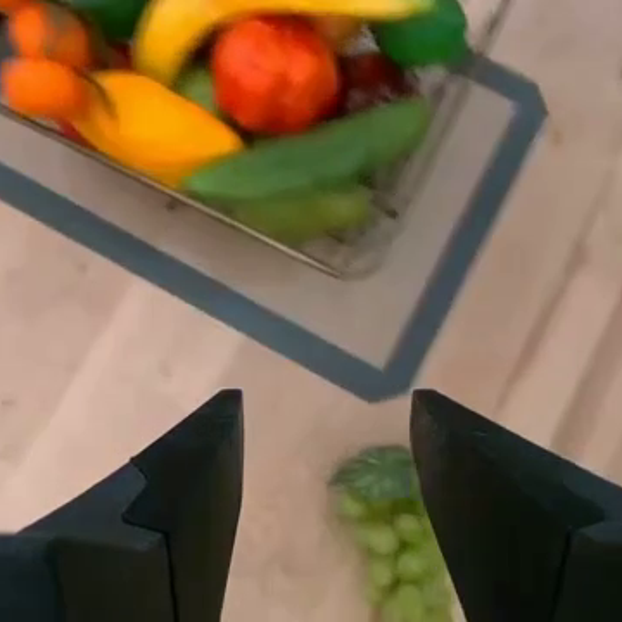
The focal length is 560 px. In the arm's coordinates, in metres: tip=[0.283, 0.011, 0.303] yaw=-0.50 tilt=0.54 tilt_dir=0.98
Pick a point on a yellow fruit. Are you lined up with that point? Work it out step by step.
Yellow fruit: pixel (180, 37)
Spot straight below the gripper: (267, 421)
Gap right in the picture ~ -0.058 m
Gap up in the picture ~ 0.231 m
Picture right, in the arm's axes = (cos(yaw), sin(yaw)) = (cos(-0.50), sin(-0.50)) = (0.878, -0.479)
Picture up, in the arm's axes = (-sin(yaw), cos(yaw)) = (0.479, 0.878)
Move = gap right * picture right + gap up * picture up = -0.058 * (0.878, -0.479) + 0.231 * (0.479, 0.878) = (0.060, 0.231) m
New position = tip + move = (0.283, 0.011) + (0.060, 0.231) = (0.343, 0.242) m
Distance to move = sqrt(0.060**2 + 0.231**2) = 0.239 m
Lined up (within 0.02 m)? 0.239 >= 0.02, so no
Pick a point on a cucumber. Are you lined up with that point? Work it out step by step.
Cucumber: pixel (323, 158)
Spot straight below the gripper: (267, 421)
Gap right in the picture ~ 0.029 m
Gap up in the picture ~ 0.153 m
Picture right, in the arm's axes = (cos(yaw), sin(yaw)) = (cos(-0.50), sin(-0.50)) = (0.878, -0.479)
Picture up, in the arm's axes = (-sin(yaw), cos(yaw)) = (0.479, 0.878)
Move = gap right * picture right + gap up * picture up = 0.029 * (0.878, -0.479) + 0.153 * (0.479, 0.878) = (0.099, 0.120) m
New position = tip + move = (0.283, 0.011) + (0.099, 0.120) = (0.382, 0.131) m
Distance to move = sqrt(0.099**2 + 0.120**2) = 0.156 m
Lined up (within 0.02 m)? 0.156 >= 0.02, so no
